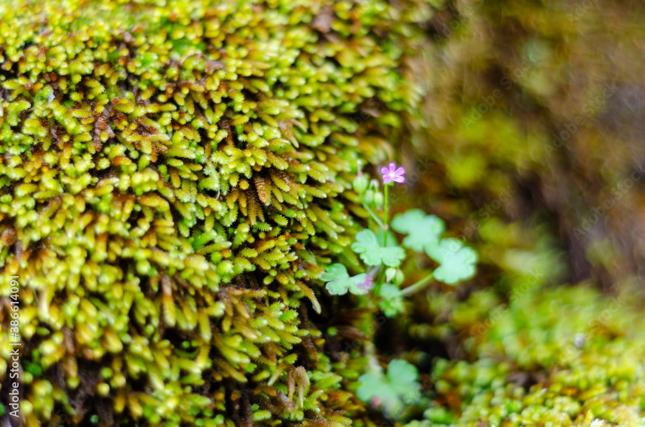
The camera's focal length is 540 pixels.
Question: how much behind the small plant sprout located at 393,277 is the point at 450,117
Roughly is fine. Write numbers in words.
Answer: Six centimetres.

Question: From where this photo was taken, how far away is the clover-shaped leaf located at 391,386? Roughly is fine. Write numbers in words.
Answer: Twenty centimetres.

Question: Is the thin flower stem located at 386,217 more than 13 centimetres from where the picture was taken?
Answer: Yes.

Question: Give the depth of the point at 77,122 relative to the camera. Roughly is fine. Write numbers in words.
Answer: Eighteen centimetres.

